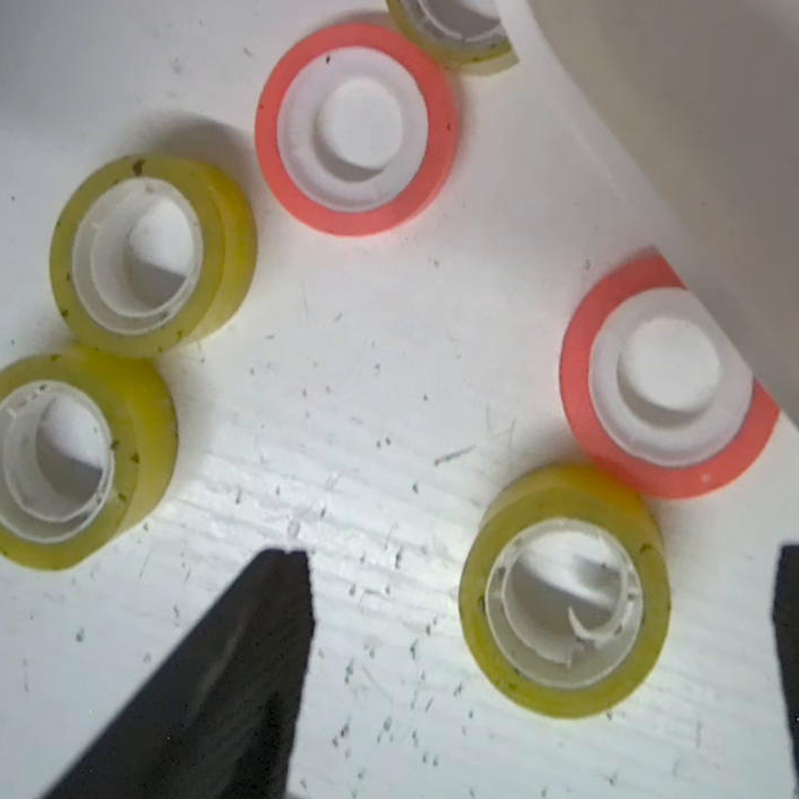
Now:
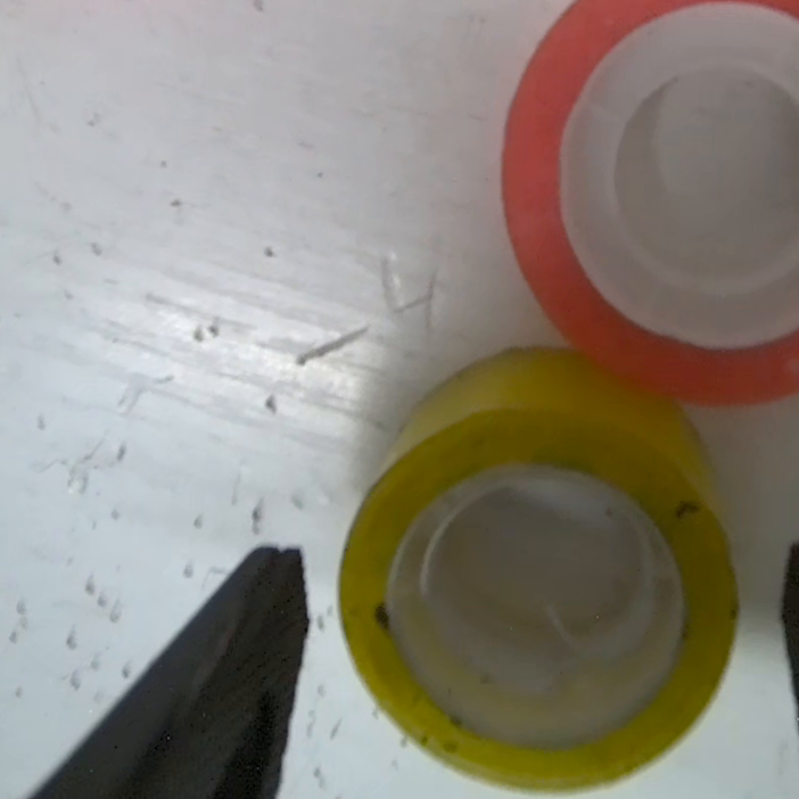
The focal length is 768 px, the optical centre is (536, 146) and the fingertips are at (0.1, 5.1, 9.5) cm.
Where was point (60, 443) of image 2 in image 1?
[287, 504]
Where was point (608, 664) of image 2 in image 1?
[600, 645]
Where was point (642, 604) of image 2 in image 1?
[620, 609]
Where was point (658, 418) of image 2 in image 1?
[632, 502]
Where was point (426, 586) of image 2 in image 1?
[504, 594]
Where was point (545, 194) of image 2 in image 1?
[580, 376]
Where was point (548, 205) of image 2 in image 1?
[581, 382]
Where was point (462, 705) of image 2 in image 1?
[520, 663]
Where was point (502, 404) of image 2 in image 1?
[552, 485]
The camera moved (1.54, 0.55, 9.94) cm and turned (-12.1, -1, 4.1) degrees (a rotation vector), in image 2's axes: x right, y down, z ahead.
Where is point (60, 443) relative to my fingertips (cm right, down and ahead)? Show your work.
In image 1: (287, 504)
Lens distortion: small
With the camera's turn undone = (287, 504) rotated by (12.1, 1, -4.1) degrees = (338, 335)
Parallax in x = 338 − 60 = 278 px
Pixels from centre = 338 − 536 = -198 px
Depth = (focal length × move right − pixels from centre × move ahead) / parallax = (768 × 1.54 − (-198) × 9.94) / 278 = (1182.72 − (-1968.12)) / 278 = 3150.84 / 278 = 11.3 cm
Right of the camera ≈ -7.0 cm
Down from the camera ≈ 4.1 cm
Offset = (right, down, depth) − fingertips = (-7.0, 4.1, 11.3) − (0.1, 5.1, 9.5) = (-7.1, -1.0, 1.8) cm
Between the fingers? no
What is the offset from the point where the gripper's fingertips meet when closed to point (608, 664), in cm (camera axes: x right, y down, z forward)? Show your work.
In image 1: (600, 645)
Lens distortion: small, but non-square pixels can throw off triangulation
Depth ≈ 9.9 cm
Right of the camera ≈ 0.9 cm
Down from the camera ≈ 6.2 cm
Offset = (right, down, depth) − fingertips = (0.9, 6.2, 9.9) − (0.1, 5.1, 9.5) = (0.8, 1.1, 0.4) cm
Between the fingers? maybe
